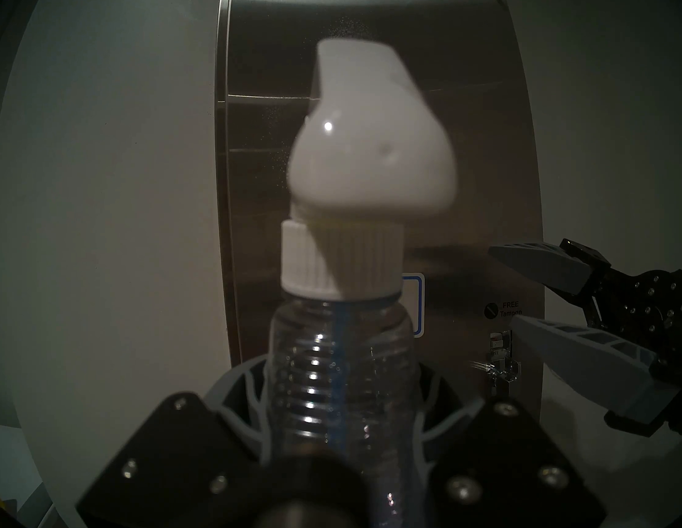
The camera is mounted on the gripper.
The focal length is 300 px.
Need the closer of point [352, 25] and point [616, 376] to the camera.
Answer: Point [616, 376]
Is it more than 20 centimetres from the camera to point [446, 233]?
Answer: Yes
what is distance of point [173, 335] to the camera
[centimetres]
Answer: About 27.9 centimetres
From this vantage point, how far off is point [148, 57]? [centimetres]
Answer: About 26.5 centimetres
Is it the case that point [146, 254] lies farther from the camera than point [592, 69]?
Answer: No
